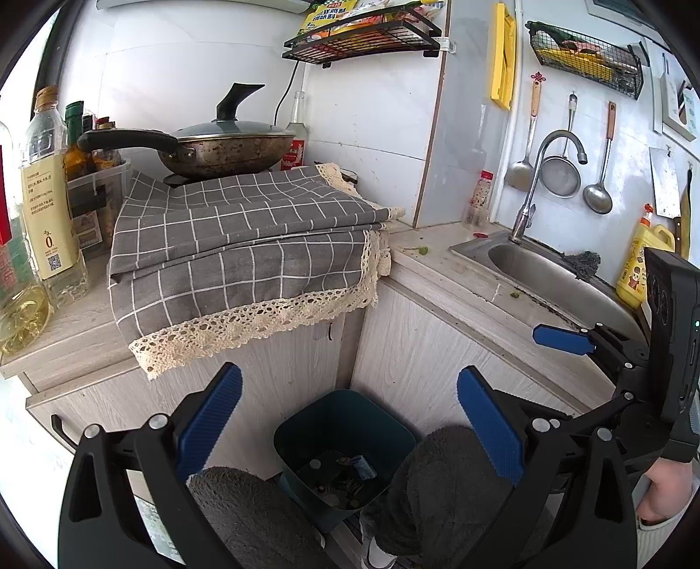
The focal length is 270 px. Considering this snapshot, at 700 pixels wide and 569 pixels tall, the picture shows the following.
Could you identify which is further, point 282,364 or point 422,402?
point 422,402

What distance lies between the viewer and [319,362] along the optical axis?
0.468 m

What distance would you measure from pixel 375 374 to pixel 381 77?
0.650m

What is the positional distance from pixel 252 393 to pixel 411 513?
330 mm

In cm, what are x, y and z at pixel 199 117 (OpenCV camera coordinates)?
(-38.2, -44.5, 51.4)

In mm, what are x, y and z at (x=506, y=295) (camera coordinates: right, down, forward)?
(229, 8, 337)

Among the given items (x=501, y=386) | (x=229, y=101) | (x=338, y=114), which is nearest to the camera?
(x=501, y=386)

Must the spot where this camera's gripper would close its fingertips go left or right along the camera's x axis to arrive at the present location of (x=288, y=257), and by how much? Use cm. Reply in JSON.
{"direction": "left", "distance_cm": 6.2}

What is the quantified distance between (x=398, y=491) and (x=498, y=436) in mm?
398

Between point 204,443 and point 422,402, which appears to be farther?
point 422,402

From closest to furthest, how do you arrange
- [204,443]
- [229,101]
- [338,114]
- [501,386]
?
[204,443]
[501,386]
[229,101]
[338,114]

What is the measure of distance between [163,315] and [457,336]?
369 millimetres

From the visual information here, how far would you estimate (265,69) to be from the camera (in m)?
0.539

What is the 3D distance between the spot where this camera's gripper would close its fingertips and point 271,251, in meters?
0.174

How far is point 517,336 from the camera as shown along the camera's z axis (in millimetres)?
299

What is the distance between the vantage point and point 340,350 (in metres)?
0.498

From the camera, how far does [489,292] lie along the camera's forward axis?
338 millimetres

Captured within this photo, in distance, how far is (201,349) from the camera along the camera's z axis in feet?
0.718

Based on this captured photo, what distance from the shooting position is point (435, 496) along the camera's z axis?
0.917ft

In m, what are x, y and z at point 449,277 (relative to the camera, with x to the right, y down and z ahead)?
(0.143, -0.017, 0.357)

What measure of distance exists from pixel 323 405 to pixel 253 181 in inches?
18.21

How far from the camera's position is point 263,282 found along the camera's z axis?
27.1 cm

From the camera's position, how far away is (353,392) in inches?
20.90

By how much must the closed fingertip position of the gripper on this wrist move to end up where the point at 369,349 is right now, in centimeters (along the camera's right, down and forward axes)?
(4.5, 8.6, 40.0)

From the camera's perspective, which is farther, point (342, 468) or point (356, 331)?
point (342, 468)

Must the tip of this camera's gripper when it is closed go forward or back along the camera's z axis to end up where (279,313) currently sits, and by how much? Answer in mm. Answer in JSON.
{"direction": "forward", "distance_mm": 159}

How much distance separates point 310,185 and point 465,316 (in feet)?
1.080
